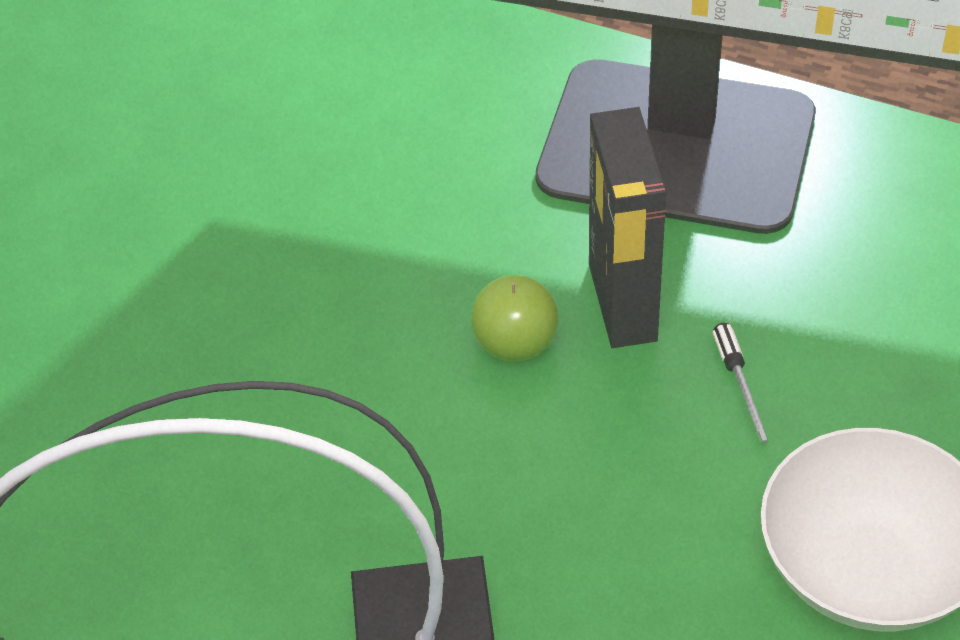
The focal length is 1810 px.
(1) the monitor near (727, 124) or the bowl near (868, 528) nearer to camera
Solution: The bowl, I think.
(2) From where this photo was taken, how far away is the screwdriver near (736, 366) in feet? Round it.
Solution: 5 feet from the camera.
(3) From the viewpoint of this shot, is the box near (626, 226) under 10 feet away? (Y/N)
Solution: Y
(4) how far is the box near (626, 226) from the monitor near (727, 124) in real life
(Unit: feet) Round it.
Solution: Around 1 foot.
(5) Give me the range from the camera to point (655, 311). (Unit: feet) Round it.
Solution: Depth: 5 feet.
